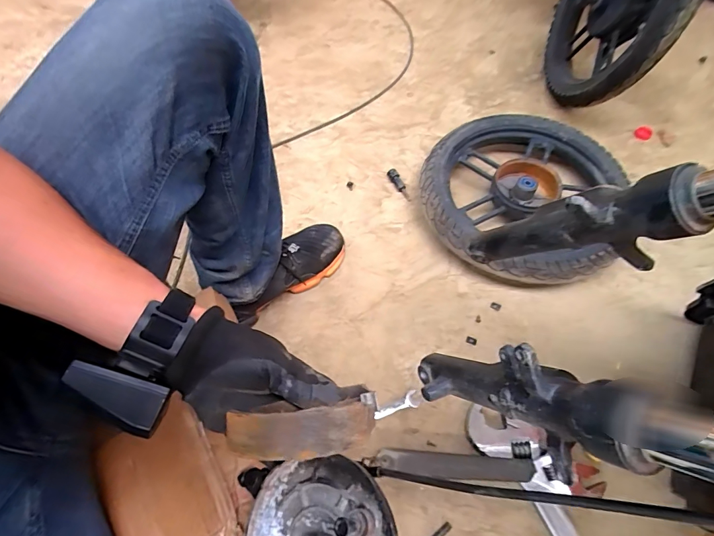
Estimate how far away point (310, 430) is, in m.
0.217
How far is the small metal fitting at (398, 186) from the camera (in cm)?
80.1
